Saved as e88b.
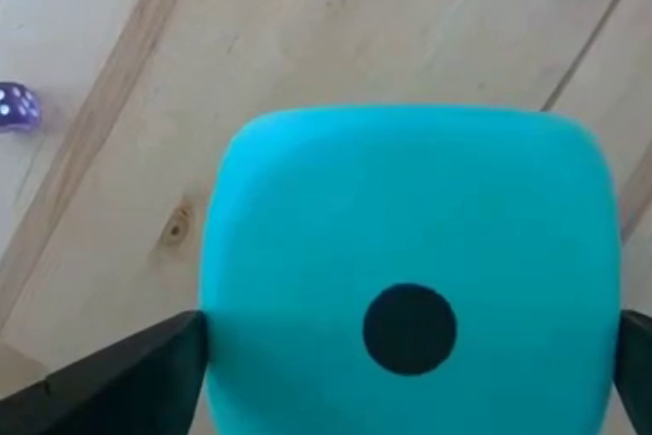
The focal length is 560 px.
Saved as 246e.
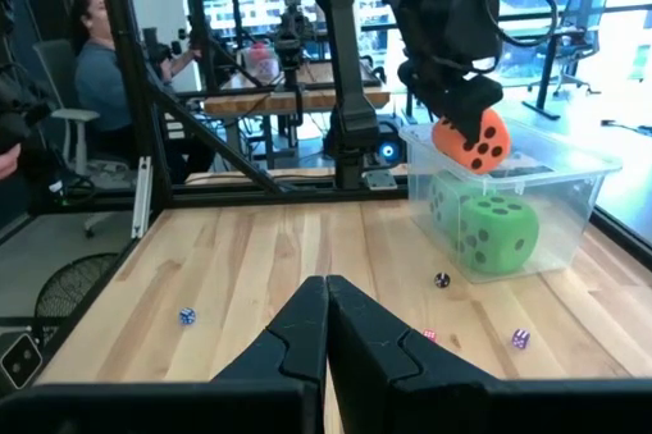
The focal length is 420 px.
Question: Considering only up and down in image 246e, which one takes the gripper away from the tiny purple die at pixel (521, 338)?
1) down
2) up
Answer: 2) up

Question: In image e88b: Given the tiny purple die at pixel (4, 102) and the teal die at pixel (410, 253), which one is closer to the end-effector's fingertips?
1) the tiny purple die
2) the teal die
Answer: 2) the teal die

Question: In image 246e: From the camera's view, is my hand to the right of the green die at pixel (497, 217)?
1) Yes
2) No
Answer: 2) No

